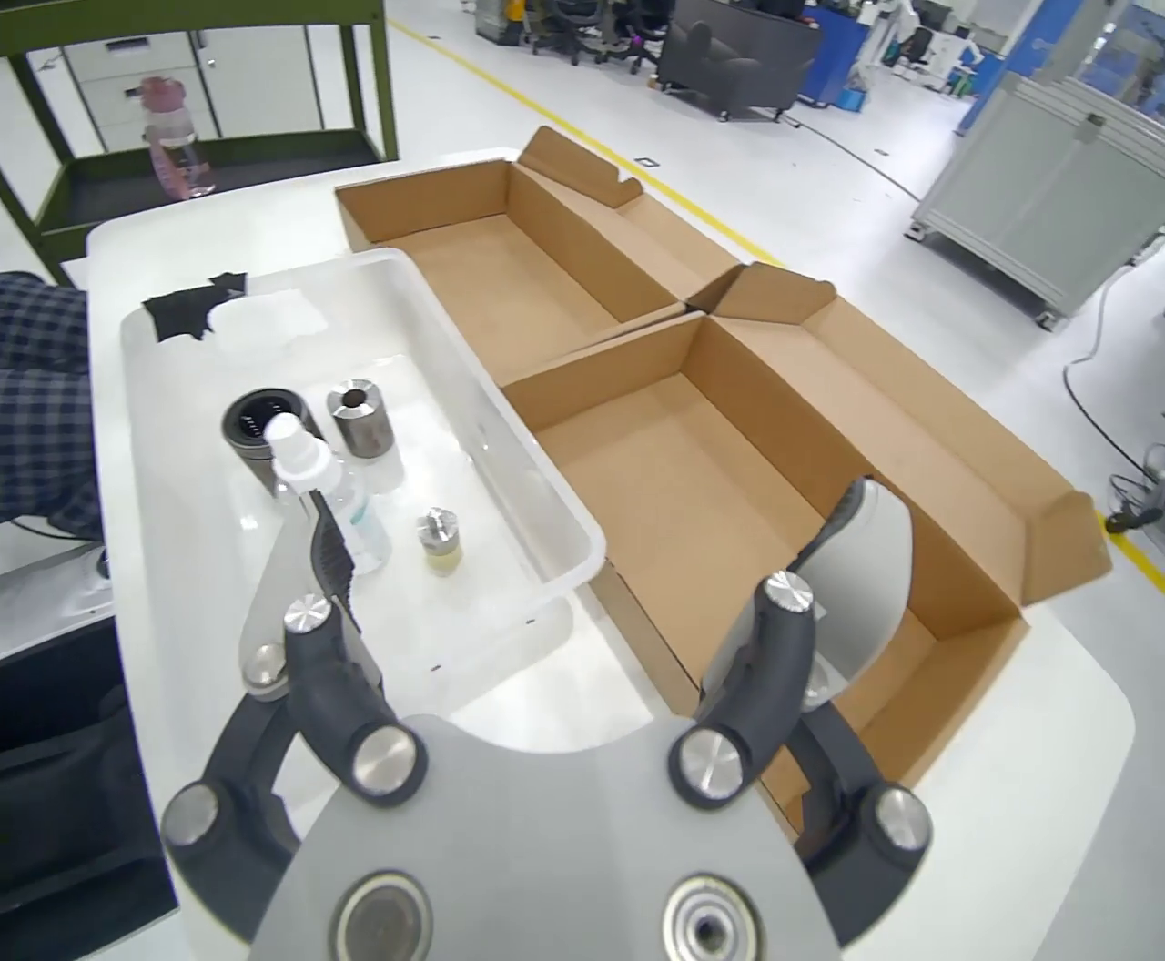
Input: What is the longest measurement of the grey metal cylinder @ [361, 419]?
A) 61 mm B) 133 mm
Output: A)
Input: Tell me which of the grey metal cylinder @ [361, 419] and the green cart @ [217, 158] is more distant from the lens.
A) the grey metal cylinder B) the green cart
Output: B)
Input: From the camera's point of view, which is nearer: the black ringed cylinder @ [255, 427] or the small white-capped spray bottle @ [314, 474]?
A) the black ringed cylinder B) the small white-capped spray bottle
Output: B)
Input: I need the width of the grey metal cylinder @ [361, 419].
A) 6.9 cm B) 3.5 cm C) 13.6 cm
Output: B)
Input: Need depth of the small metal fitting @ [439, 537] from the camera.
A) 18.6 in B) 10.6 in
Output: B)
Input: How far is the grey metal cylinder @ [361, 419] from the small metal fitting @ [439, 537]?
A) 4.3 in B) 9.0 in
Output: A)
